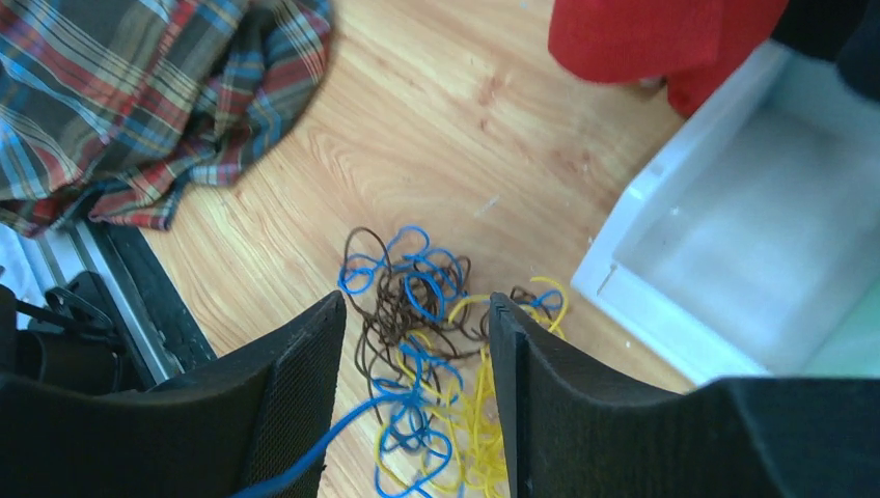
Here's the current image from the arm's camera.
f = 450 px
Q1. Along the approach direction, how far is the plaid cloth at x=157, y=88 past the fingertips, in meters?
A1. About 0.223 meters.

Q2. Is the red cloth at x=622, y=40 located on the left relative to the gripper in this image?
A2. No.

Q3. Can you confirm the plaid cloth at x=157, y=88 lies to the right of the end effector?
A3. No.

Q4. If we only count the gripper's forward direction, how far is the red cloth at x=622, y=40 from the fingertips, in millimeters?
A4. About 70 millimeters.

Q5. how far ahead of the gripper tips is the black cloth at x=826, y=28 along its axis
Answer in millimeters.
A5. About 102 millimeters.

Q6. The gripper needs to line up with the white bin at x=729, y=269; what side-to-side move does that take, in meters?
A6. 0.169 meters right.

